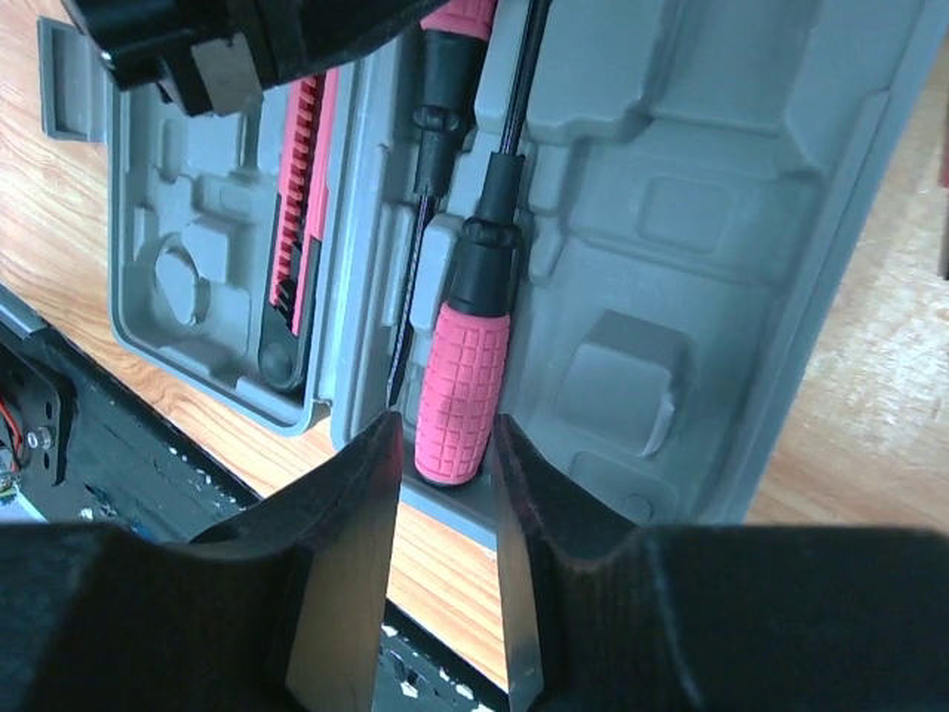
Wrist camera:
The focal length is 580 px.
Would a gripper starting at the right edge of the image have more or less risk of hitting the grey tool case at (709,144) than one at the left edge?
more

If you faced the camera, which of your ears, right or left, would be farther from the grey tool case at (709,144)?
right

